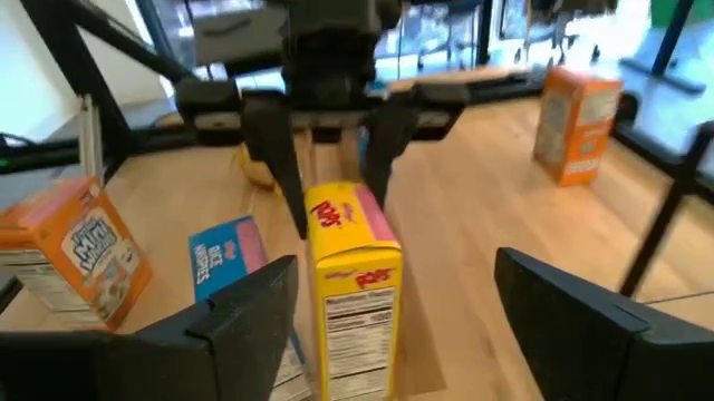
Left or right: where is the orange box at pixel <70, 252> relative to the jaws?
left

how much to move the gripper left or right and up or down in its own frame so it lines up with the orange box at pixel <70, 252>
left 24.1 cm and down 8.0 cm

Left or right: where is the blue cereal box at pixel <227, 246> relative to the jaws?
left

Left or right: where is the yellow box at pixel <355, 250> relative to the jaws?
left

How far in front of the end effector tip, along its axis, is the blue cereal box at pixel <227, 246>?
9.9 cm

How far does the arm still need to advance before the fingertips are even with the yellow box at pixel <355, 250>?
6.0 cm

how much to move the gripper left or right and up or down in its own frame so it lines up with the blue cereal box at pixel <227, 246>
left 9.4 cm and down 4.6 cm

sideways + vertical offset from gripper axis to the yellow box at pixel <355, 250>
left 1.5 cm and down 2.8 cm

